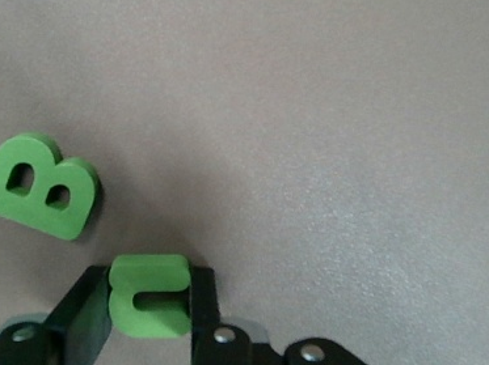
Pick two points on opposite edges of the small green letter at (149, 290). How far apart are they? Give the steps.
Actual size ≈ 2.4 cm
Opposite edges: (149, 255), (149, 338)
Size in pixels = 338 − 255 = 83 px
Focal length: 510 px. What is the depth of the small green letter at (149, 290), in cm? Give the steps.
Distance = focal length × actual size ÷ size in pixels = 510 × 2.4 ÷ 83 = 14.7 cm
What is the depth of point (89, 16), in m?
0.147
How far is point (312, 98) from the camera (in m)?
0.153
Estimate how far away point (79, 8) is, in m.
0.147
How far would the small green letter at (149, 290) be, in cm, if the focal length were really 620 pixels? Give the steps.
Distance = focal length × actual size ÷ size in pixels = 620 × 2.4 ÷ 83 = 17.9 cm
